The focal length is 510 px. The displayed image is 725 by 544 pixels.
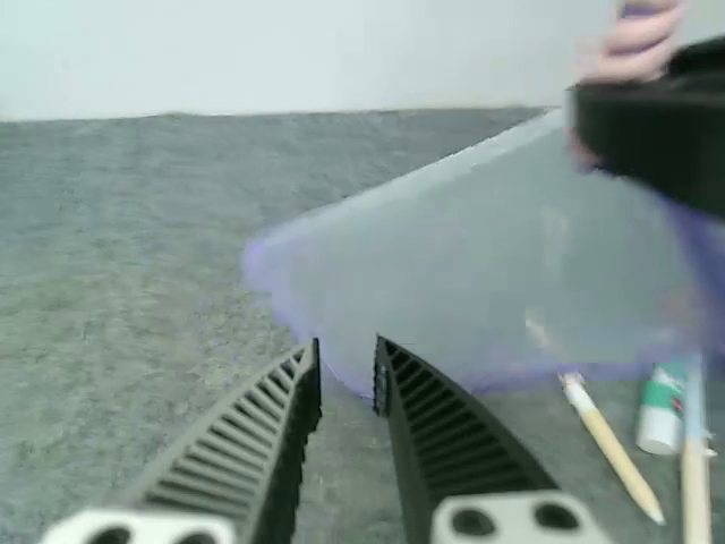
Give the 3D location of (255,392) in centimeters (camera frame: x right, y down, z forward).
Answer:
(-2.2, 2.5, 10.8)

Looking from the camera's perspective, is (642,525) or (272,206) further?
(272,206)

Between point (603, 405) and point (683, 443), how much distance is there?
4.9 centimetres

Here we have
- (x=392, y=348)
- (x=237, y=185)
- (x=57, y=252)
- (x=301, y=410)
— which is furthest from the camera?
(x=237, y=185)

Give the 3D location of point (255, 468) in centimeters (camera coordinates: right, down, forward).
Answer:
(-1.8, 3.3, 8.7)

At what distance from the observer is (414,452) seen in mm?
92

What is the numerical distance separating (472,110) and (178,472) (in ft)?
1.523

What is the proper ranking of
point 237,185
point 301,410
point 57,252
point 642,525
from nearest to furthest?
point 301,410
point 642,525
point 57,252
point 237,185

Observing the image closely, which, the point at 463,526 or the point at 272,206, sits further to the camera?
the point at 272,206

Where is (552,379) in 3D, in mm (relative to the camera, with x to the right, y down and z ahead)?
(124, 69, 333)

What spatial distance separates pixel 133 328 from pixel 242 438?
0.276 metres

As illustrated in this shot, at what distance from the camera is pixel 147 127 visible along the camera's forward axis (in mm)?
449

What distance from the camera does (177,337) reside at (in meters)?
0.336

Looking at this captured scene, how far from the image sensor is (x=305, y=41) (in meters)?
0.420

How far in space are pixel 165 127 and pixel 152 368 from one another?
23.0 cm

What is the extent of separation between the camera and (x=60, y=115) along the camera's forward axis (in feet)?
1.463

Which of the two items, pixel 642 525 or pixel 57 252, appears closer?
pixel 642 525

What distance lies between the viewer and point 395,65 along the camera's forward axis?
447 mm

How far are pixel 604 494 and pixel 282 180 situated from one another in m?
0.315

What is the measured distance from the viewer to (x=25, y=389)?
0.310 meters

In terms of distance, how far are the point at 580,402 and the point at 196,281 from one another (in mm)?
267

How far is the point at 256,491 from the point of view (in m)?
0.082

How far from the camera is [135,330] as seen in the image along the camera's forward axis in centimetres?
33.7
